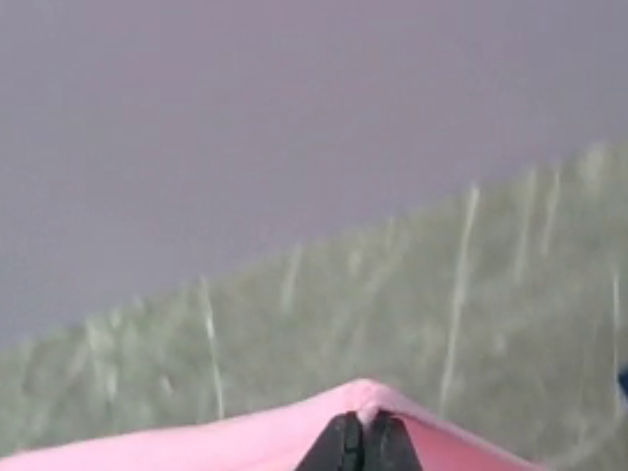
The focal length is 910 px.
Q: Which is nearest the camera out of the point at <333, 262> and the point at <612, 340>?
A) the point at <333, 262>
B) the point at <612, 340>
A: B) the point at <612, 340>
Q: What distance separates the point at <393, 128> from the point at <612, 340>?
A) 20.5 centimeters
B) 34.1 centimeters
A: A) 20.5 centimeters
Q: Judging by depth only, is the point at <393, 128> nearer to the viewer than the point at <319, 444>?
A) Yes
B) No
A: B) No
Q: dist the point at <319, 444> to the point at <449, 287>?
A) 33.1 centimeters
B) 52.9 centimeters
A: B) 52.9 centimeters
Q: What depth would a depth sensor at the camera report for the point at <511, 414>?
A) 121.5 centimeters
B) 57.4 centimeters
A: B) 57.4 centimeters
